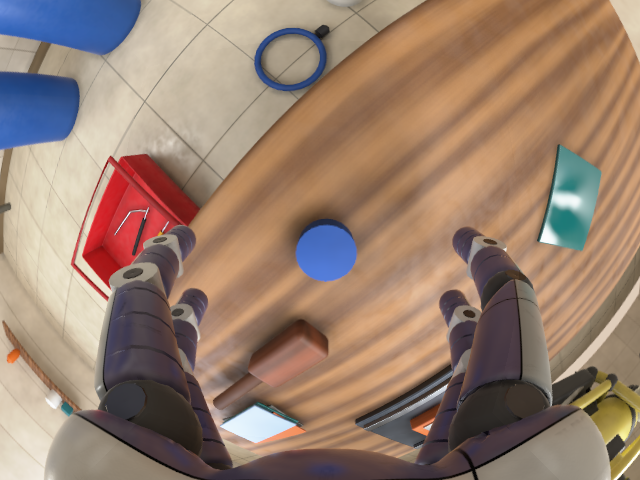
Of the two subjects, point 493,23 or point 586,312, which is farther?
point 586,312

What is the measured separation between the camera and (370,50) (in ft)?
0.61

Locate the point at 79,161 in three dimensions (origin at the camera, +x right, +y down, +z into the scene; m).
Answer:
(-1.365, -0.446, 0.938)

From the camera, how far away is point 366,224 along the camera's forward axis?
24.5 centimetres

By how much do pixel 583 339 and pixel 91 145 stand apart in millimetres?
4139

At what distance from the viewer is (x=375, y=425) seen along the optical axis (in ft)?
1.09

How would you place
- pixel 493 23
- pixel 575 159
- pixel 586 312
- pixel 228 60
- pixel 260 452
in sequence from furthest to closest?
pixel 228 60 > pixel 260 452 > pixel 586 312 > pixel 575 159 > pixel 493 23

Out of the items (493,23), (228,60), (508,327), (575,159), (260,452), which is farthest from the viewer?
(228,60)

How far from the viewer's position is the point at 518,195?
0.23 metres

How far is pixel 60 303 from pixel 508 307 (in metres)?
2.63

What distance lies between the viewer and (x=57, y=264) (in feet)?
3.85

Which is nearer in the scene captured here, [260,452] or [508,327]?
[508,327]

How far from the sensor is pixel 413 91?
7.85 inches

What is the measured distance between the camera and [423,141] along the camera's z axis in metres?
0.22

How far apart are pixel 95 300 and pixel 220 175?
53.78 inches

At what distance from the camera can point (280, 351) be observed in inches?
10.21

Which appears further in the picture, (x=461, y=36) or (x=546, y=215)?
(x=546, y=215)

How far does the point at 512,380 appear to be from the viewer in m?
0.05

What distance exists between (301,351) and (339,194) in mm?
169

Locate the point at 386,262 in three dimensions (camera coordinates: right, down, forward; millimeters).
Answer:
(69, 23, 258)

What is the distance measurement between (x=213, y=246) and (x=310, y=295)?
0.12 m

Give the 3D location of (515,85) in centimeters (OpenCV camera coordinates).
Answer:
(21.6, -17.1, 18.6)

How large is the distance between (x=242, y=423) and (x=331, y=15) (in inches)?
51.31
